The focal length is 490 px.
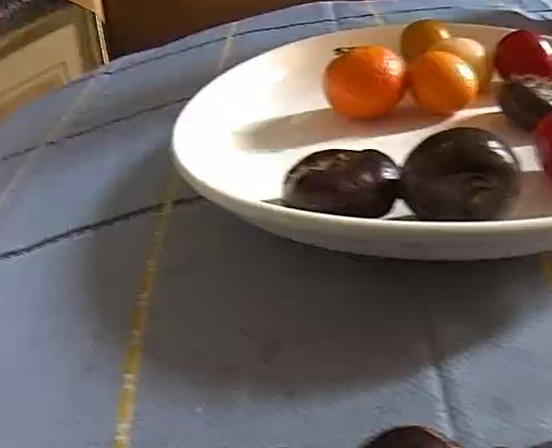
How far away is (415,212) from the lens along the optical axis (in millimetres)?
158

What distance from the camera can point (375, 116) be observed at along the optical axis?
25.4 centimetres

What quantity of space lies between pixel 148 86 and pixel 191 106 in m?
0.219

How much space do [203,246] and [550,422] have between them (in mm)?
155

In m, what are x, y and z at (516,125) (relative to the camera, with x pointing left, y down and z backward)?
(-0.119, -0.056, -0.227)

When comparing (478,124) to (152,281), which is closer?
(152,281)

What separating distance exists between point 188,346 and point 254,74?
18.8cm

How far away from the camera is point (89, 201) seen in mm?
282

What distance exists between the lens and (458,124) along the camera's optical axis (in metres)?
0.244

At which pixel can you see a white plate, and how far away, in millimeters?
[237, 167], 234 millimeters

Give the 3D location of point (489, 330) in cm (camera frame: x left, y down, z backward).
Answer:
(-6.8, 3.3, -14.2)

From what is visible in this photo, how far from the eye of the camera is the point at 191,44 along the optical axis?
0.532 metres

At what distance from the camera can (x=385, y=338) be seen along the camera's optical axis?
0.494 feet

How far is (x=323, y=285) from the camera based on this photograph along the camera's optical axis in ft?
0.580

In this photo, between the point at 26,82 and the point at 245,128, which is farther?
the point at 26,82

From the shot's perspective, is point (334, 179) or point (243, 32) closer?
point (334, 179)

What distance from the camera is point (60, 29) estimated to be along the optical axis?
1.001 m

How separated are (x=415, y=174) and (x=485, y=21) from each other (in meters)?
0.378
